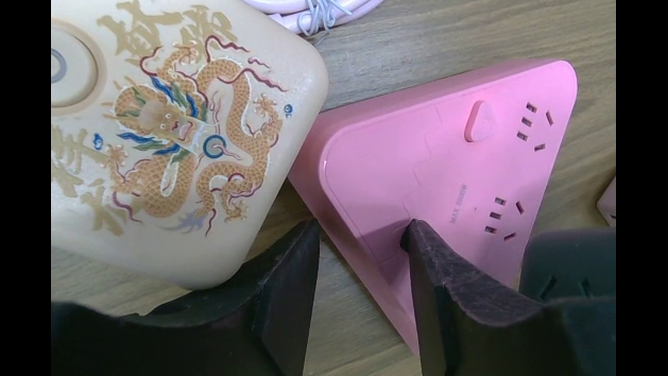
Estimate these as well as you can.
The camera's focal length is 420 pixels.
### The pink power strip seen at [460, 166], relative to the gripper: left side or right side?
Right.

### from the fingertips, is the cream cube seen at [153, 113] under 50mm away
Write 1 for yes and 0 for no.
0

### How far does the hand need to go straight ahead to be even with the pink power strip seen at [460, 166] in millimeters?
22mm.

